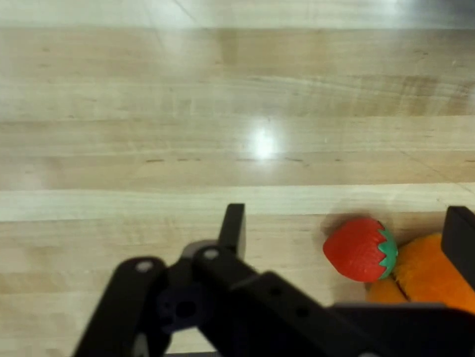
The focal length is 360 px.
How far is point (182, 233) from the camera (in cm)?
27.4
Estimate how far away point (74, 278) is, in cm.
29.2
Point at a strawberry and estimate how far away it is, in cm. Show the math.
Location: (359, 250)
Endpoints: (338, 226), (387, 275)
Size in the image = √((387 − 338)² + (275 − 226)²) = 69 px
Real size ≈ 4.7 cm
Depth = focal length × real size / size in the image = 360 × 4.7 / 69 = 24.5 cm
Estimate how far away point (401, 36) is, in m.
0.205
